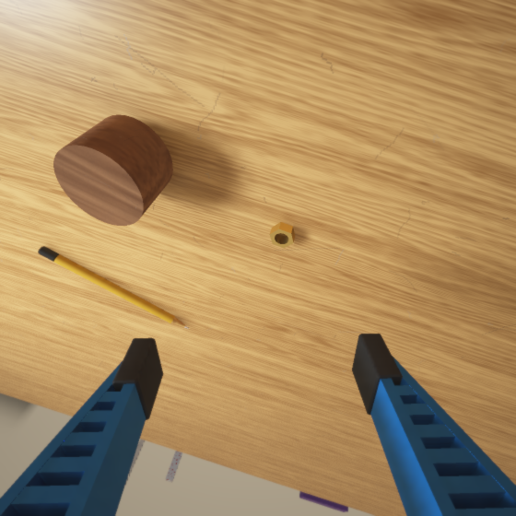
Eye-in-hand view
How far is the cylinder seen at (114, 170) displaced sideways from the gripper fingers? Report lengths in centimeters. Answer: 6.2 centimeters to the left.
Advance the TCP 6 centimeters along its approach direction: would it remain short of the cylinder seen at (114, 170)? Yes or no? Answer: No.
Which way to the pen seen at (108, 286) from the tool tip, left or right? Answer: Left.
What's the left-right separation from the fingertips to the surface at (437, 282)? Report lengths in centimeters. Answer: 10.8 centimeters to the right.
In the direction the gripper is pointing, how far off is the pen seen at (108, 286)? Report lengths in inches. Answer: ~5.3 inches.
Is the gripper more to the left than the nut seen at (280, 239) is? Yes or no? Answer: Yes.
